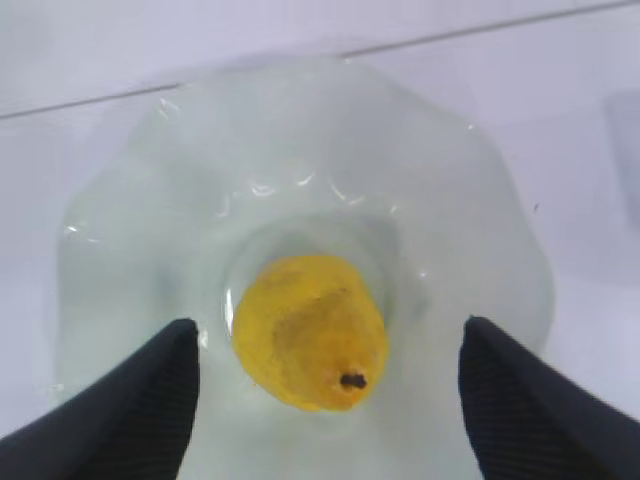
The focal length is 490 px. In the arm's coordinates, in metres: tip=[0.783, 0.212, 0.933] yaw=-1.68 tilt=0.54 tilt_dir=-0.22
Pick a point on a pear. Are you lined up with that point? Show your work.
Pear: at (311, 329)
Where the gripper would land: (313, 336)
Offset right in the image: about -0.001 m
Offset up in the image: about 0.002 m
Image right, in the arm's axes = (cos(yaw), sin(yaw)) = (cos(-1.68), sin(-1.68)) = (-0.109, -0.994)
Image up, in the arm's axes = (-sin(yaw), cos(yaw)) = (0.994, -0.109)
Move = offset right * image right + offset up * image up = -0.001 * (-0.109, -0.994) + 0.002 * (0.994, -0.109) = (0.002, 0.001) m
Goal = tip + move = (0.783, 0.212) + (0.002, 0.001) = (0.785, 0.213) m
Length of the move = sqrt(0.002^2 + 0.001^2) = 0.002 m
Lined up (within 0.02 m)? 0.002 < 0.02, so yes
